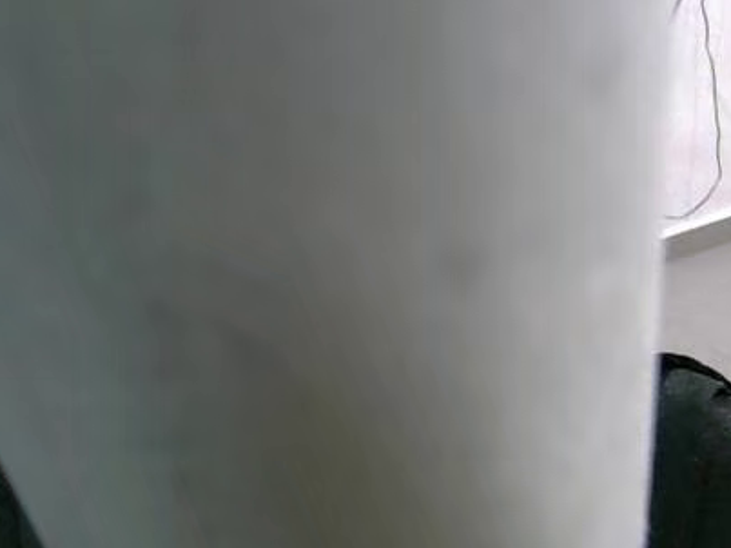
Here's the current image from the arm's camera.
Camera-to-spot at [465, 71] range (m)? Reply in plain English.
Relative to the camera, the spot at [465, 71] sits at a depth of 0.043 m.
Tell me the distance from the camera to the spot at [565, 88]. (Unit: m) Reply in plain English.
Relative to the camera, the spot at [565, 88] sits at a depth of 0.052 m.
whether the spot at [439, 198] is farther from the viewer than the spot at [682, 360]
No
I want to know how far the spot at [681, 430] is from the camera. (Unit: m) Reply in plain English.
The distance between the lens and the spot at [681, 430] is 0.078 m.
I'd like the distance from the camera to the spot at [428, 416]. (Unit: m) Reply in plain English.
The spot at [428, 416] is at a depth of 0.042 m.
